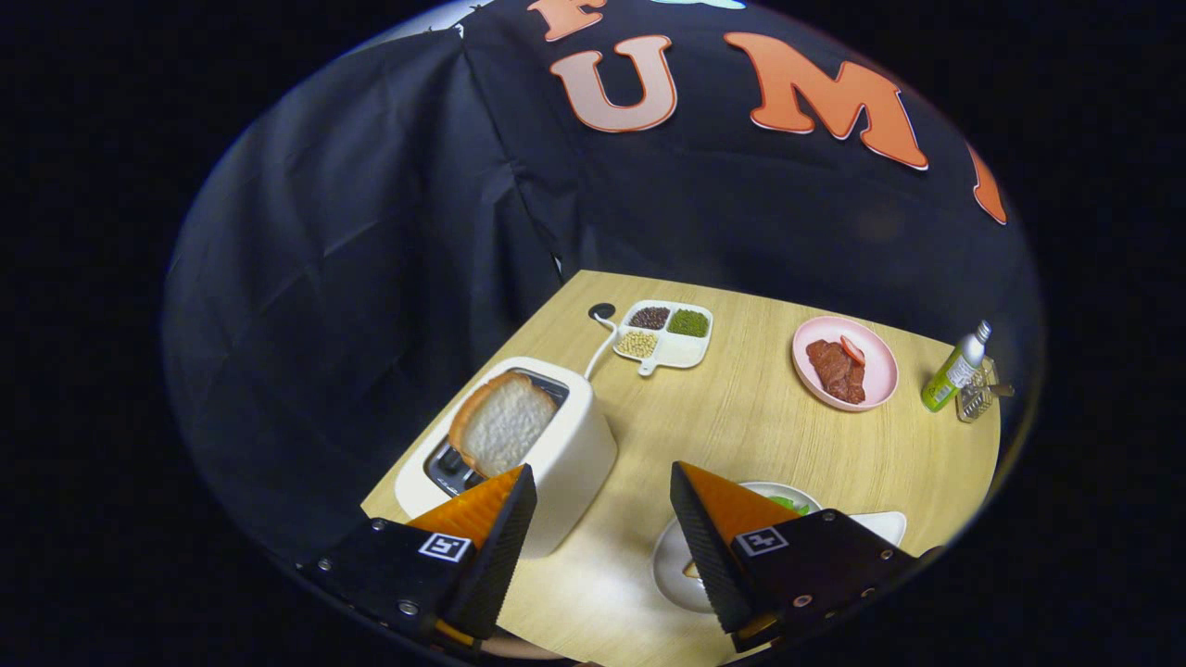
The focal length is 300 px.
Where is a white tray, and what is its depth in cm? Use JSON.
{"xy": [681, 348], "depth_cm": 47.2}
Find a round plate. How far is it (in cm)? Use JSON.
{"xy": [826, 327], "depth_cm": 43.6}
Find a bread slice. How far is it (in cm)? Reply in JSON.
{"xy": [504, 413], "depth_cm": 20.7}
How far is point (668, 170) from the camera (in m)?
0.57
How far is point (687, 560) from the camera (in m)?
0.23
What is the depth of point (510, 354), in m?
0.56
